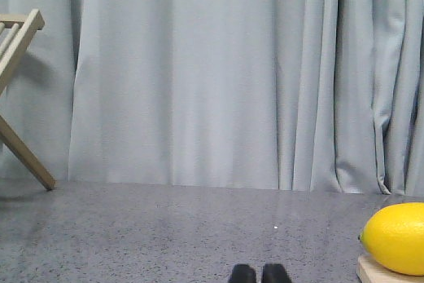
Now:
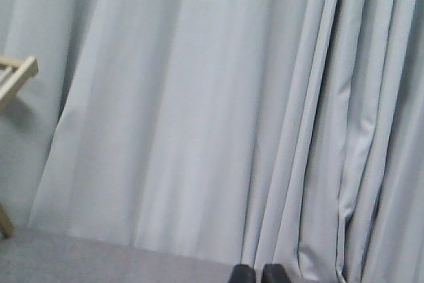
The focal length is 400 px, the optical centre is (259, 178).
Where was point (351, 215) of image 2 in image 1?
[389, 122]
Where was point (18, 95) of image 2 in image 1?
[29, 51]
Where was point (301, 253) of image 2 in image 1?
[339, 169]
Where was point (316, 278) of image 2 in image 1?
[358, 191]
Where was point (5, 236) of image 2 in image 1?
[48, 189]
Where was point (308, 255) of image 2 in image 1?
[346, 170]
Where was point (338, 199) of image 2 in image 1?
[372, 108]
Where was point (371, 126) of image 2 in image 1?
[400, 21]
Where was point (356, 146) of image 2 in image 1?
[386, 46]
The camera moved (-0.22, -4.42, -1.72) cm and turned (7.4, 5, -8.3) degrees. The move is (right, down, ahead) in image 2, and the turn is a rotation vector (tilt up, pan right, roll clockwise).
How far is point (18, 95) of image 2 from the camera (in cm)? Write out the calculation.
Match in image 1: (29, 51)
Lens distortion: small
Without the rotation = (29, 51) rotated by (-7.4, -5, 8.3) degrees = (8, 66)
Disparity in y = 66 - 95 = -29 px
Pixels from centre = 66 - 178 = -112 px
Depth = (focal length * move down - pixels from centre * move ahead) / disparity = (400 * (-4.42) - (-112) * (-1.72)) / (-29) = (-1768 - 192.64) / (-29) = -1960.64 / (-29) = 67.6 cm
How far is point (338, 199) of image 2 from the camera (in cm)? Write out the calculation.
Match in image 1: (372, 108)
Lens distortion: small
Without the rotation = (372, 108) rotated by (-7.4, -5, 8.3) degrees = (339, 175)
Disparity in y = 175 - 199 = -24 px
Pixels from centre = 175 - 178 = -3 px
Depth = (focal length * move down - pixels from centre * move ahead) / disparity = (400 * (-4.42) - (-3) * (-1.72)) / (-24) = (-1768 - 5.16) / (-24) = -1773.16 / (-24) = 73.9 cm
